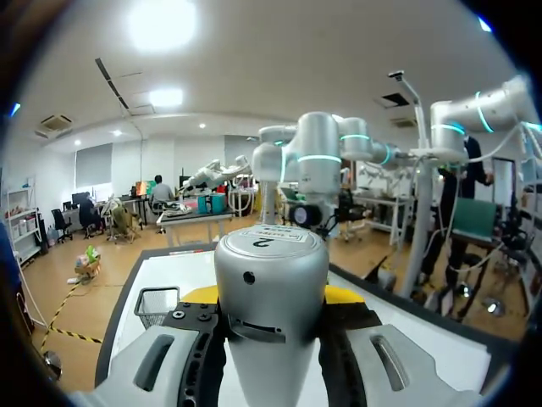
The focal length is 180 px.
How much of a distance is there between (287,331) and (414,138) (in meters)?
5.210

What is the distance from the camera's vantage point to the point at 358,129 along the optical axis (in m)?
0.614

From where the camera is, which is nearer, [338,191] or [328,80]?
[338,191]

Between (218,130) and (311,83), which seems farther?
(218,130)

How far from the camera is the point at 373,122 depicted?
3.680m

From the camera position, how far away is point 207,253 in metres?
0.654

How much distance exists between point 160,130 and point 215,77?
255.4 cm

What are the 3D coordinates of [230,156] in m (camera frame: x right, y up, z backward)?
(-1.291, 1.549, -4.929)

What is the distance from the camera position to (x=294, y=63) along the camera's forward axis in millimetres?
1788

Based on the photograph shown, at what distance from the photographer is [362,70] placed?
1.701m

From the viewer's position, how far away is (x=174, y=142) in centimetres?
416.6

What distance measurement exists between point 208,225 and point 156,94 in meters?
2.444

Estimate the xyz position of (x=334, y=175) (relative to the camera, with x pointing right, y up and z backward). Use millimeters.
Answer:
(124, 73, -355)

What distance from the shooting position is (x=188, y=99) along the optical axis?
2.594m

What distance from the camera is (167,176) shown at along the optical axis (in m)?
4.186

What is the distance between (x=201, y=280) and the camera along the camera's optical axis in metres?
0.461

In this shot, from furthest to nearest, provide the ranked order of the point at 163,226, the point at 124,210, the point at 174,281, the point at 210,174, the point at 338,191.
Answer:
the point at 124,210, the point at 210,174, the point at 163,226, the point at 174,281, the point at 338,191

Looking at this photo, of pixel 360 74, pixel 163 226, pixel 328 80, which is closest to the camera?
pixel 163 226

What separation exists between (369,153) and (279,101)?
3.094 metres

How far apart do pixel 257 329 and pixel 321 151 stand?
34.1 cm

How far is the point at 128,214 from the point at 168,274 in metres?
3.275

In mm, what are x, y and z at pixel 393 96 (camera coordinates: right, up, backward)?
(2072, 1998, -2165)
